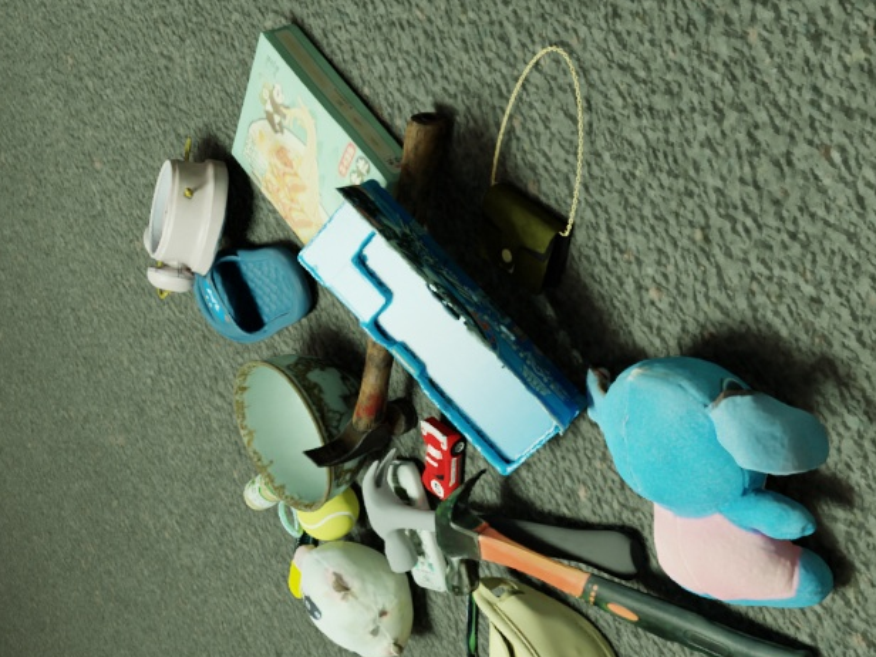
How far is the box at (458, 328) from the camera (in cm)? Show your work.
Opposite edges: (332, 212), (549, 441)
Physical span ≈ 23.8 cm
Span in the image = √((549 − 332)² + (441 − 212)²) = 315 px
Focal length ≈ 1300 px
Depth = focal length × physical span ÷ span in the image = 1300 × 23.8 ÷ 315 = 98.2 cm
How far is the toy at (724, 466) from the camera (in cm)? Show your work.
Opposite edges: (709, 361), (709, 598)
Physical span ≈ 16.0 cm
Span in the image = 598 − 361 = 237 px
Depth = focal length × physical span ÷ span in the image = 1300 × 16.0 ÷ 237 = 87.8 cm
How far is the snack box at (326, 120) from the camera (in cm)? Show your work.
Opposite edges: (263, 32), (389, 187)
Physical span ≈ 17.4 cm
Span in the image = √((389 − 263)² + (187 − 32)²) = 200 px
Depth = focal length × physical span ÷ span in the image = 1300 × 17.4 ÷ 200 = 113.1 cm
